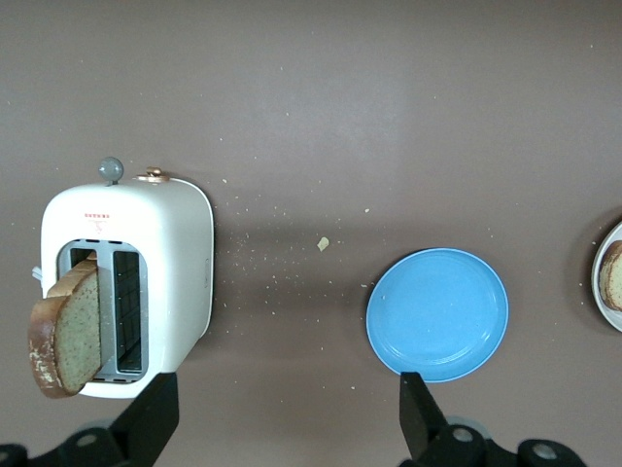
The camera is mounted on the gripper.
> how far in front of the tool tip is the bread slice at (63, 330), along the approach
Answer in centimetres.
About 14.7 centimetres
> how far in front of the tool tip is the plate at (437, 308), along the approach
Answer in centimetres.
About 36.5 centimetres
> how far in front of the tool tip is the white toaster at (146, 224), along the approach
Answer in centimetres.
About 19.5 centimetres
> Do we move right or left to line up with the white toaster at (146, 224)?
Left
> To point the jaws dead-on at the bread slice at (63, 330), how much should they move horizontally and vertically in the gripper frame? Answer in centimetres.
Left by 20.0 centimetres, then down by 2.8 centimetres
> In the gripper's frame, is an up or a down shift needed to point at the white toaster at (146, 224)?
Up
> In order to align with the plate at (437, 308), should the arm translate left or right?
Right
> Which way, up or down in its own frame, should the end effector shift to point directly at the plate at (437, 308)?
Down
